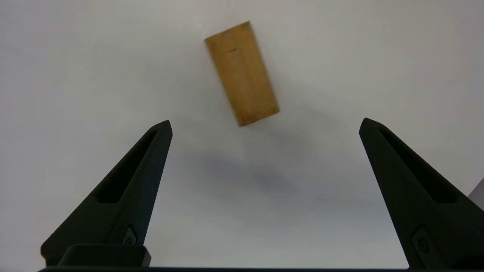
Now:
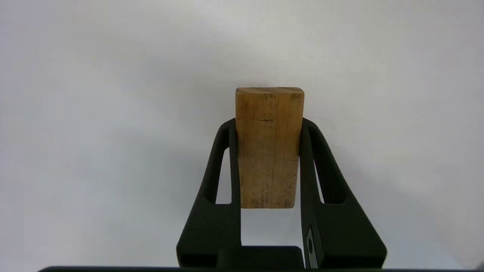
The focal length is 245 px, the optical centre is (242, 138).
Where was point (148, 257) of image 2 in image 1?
hidden
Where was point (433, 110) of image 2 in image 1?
[396, 46]
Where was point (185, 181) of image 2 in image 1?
hidden
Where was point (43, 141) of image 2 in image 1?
[13, 117]
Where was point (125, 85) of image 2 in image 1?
[85, 52]
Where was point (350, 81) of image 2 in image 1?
[306, 24]
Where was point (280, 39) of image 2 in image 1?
out of view
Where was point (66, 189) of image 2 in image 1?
[44, 164]
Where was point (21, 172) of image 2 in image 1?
out of view
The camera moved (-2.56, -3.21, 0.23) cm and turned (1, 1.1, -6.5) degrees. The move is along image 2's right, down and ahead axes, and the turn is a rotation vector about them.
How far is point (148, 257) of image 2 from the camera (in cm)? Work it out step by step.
Match in image 1: hidden, so can't triangulate
Estimated depth ≈ 19.9 cm
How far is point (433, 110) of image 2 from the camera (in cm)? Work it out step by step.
Match in image 1: (396, 46)
Lens distortion: small
With the camera's turn undone = (396, 46) rotated by (-1, -1.1, 6.5) degrees = (398, 69)
Disparity in y = 69 - 110 = -41 px
Pixels from centre = 69 - 138 = -69 px
Depth = (focal length * move down - pixels from centre * move ahead) / disparity = (245 * (-3.21) - (-69) * 0.23) / (-41) = (-786.45 - (-15.87)) / (-41) = -770.58 / (-41) = 18.8 cm
